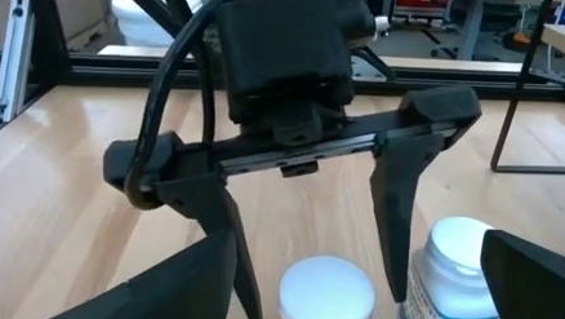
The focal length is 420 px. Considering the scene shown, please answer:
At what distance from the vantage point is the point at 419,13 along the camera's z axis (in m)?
3.48

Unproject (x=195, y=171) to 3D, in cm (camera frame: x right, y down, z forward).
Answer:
(-4.0, 0.5, 19.7)

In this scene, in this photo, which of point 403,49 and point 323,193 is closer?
point 323,193

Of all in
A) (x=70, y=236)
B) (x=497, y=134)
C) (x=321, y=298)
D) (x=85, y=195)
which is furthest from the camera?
(x=497, y=134)

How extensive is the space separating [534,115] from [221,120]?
408mm

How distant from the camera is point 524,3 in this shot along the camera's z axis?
2.03 m

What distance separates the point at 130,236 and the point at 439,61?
55.4 centimetres

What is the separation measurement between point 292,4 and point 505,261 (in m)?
0.11

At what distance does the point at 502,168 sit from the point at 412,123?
260 millimetres

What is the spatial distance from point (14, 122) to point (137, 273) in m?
0.29

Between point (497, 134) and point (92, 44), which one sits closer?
point (497, 134)

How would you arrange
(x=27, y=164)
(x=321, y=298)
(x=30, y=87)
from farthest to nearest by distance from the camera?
(x=30, y=87)
(x=27, y=164)
(x=321, y=298)

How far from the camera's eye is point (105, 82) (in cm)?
56.9

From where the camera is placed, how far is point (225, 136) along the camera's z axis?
46.0 cm

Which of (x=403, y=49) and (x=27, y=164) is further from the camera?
(x=403, y=49)

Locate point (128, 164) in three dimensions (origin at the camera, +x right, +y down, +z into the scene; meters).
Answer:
(-0.068, 0.002, 0.193)

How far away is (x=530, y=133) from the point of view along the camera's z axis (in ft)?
1.58

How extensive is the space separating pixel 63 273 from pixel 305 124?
20.3cm

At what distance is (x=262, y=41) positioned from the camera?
151 mm

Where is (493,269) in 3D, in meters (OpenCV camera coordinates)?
(0.050, 0.026, 0.095)

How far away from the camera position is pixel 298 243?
1.029ft

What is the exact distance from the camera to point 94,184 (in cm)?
37.8

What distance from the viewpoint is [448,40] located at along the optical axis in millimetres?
3410
